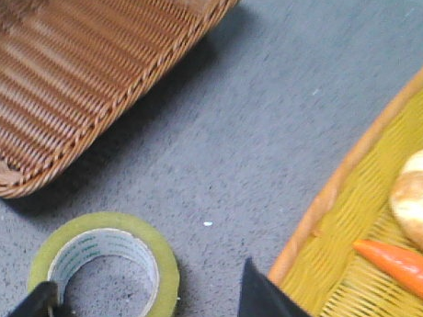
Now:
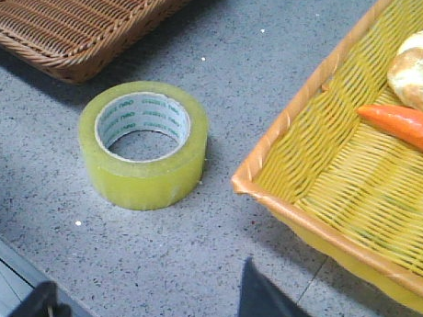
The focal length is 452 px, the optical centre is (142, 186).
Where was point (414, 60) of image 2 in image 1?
[421, 191]
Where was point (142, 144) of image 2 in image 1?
[107, 275]
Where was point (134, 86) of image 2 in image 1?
[97, 220]
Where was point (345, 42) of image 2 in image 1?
[342, 170]
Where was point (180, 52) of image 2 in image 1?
[157, 144]
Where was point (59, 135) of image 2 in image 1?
[13, 260]
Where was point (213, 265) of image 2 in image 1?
out of view
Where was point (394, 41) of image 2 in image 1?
[399, 153]
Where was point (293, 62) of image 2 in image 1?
[284, 160]
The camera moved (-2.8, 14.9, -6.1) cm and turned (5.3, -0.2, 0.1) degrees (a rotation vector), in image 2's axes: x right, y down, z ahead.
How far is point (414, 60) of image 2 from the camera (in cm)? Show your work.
Same point in image 1: (421, 191)
Lens distortion: small
Corrected for the turn = (421, 191) rotated by (-5.3, 0.2, -0.1) degrees = (425, 233)
Shift in y = 233 - 60 = 173 px
Pixels from centre = 233 - 186 = 47 px
Depth = (focal length × move down - pixels from centre × move ahead) / shift = (452 × 14.9 - 47 × (-6.1)) / 173 = (6734.8 - (-286.7)) / 173 = 7021.5 / 173 = 40.6 cm
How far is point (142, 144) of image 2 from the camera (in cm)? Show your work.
Same point in image 1: (107, 275)
Lens distortion: small
Corrected for the turn = (107, 275) rotated by (-5.3, 0.2, -0.1) degrees = (108, 319)
Shift in y = 319 - 144 = 175 px
Pixels from centre = 319 - 186 = 133 px
Depth = (focal length × move down - pixels from centre × move ahead) / shift = (452 × 14.9 - 133 × (-6.1)) / 175 = (6734.8 - (-811.3)) / 175 = 7546.1 / 175 = 43.1 cm
